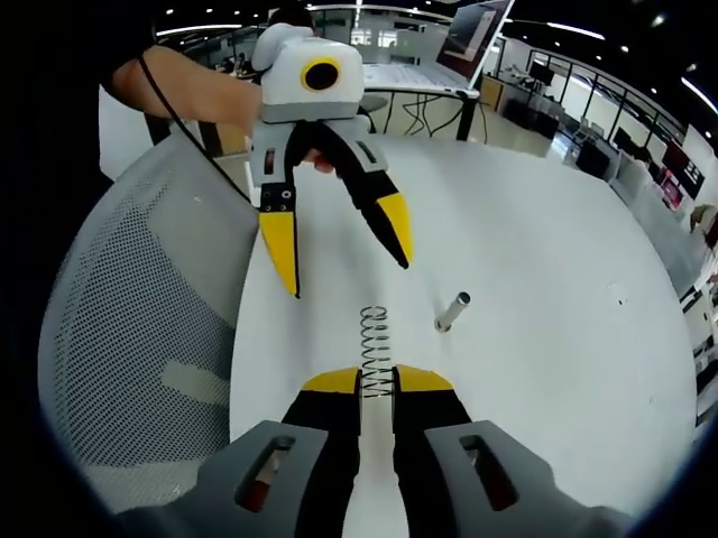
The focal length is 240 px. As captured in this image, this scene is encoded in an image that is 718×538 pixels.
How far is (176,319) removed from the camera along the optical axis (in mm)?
164

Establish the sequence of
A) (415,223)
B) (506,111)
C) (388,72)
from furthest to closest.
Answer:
(506,111)
(388,72)
(415,223)

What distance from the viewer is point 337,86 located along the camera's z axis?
0.130 metres

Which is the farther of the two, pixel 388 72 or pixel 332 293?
pixel 388 72

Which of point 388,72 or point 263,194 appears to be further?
point 388,72

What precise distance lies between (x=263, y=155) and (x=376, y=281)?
169 mm

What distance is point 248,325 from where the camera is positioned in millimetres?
213

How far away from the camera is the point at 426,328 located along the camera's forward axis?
0.223 m

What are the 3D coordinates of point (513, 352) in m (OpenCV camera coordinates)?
(0.150, 0.093, 0.206)

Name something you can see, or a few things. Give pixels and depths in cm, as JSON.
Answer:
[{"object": "pin", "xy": [451, 313], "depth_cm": 19.5}]

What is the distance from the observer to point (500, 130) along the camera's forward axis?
298.4 centimetres

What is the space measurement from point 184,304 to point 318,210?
0.213 meters

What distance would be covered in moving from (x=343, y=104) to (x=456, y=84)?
14.36 inches

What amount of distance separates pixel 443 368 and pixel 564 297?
0.215m

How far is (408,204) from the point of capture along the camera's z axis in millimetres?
336

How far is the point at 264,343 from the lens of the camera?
20.4cm

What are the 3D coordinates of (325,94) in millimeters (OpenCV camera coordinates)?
(-31, -119, 134)

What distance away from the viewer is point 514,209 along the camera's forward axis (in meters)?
0.356
